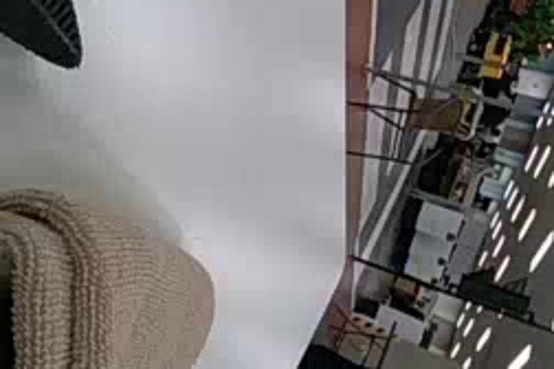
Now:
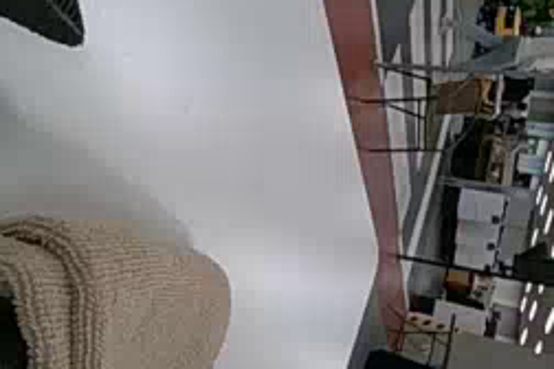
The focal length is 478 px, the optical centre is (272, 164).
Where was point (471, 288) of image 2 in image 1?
[415, 298]
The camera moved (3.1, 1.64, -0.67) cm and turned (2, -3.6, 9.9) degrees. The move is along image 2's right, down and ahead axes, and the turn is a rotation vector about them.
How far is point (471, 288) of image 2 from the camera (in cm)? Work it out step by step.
Same point in image 1: (415, 298)
Lens distortion: small
Corrected for the turn = (415, 298) rotated by (-2, 3.6, -9.9) degrees = (473, 289)
Disparity in x = 473 − 471 = 2 px, too small to triangulate
Depth by eye ≈ 839.1 cm
